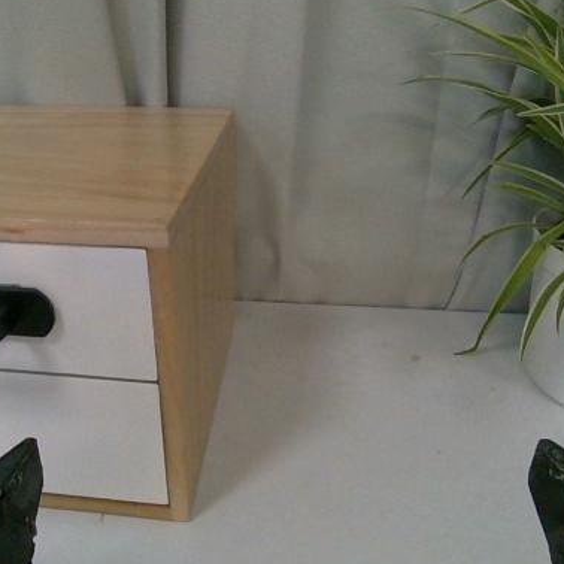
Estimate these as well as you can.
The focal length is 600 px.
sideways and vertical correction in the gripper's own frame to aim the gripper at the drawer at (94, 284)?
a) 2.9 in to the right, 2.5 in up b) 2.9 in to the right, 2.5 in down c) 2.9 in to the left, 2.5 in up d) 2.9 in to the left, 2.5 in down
d) 2.9 in to the left, 2.5 in down
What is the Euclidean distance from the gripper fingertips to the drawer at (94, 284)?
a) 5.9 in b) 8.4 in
b) 8.4 in
